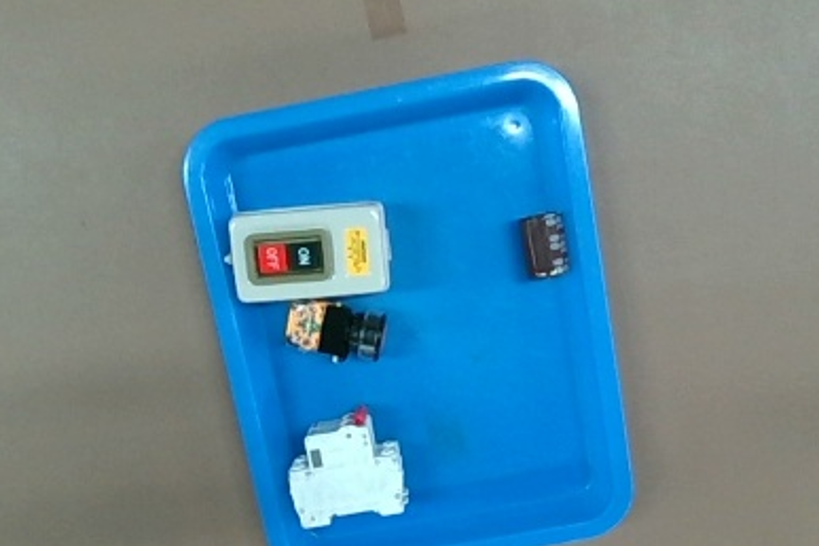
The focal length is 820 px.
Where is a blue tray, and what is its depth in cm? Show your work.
Location: (494, 379)
Edges: (227, 362), (604, 289)
Size in the image = √((604 − 227)² + (362 − 289)²) = 384 px
Actual size ≈ 26.0 cm
Distance = focal length × actual size ÷ size in the image = 820 × 26.0 ÷ 384 = 55.5 cm
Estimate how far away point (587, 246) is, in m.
0.547
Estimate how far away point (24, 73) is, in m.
0.553
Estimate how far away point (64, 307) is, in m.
0.586
